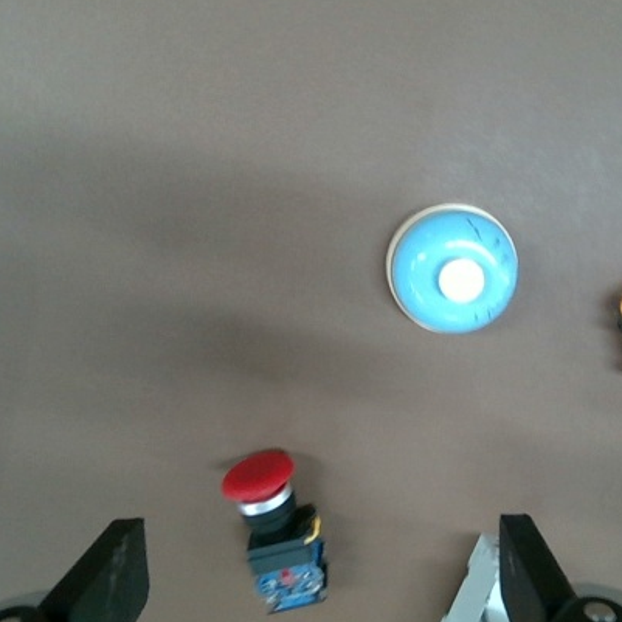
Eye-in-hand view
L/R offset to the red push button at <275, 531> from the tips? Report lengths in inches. Left: 1.3 inches.
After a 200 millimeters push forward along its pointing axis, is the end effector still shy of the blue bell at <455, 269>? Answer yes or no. No.
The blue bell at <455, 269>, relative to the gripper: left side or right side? Right.
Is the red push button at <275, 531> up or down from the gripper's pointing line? Down.
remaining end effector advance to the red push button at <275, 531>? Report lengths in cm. Approx. 13.8 centimeters.
